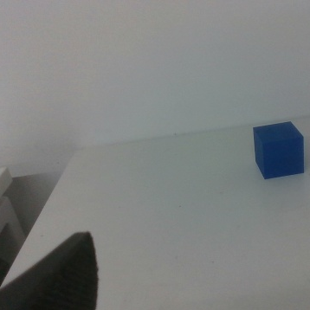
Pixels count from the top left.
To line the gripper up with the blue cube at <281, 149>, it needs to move 3.4 inches right.
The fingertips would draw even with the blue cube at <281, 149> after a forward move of 13.4 inches.
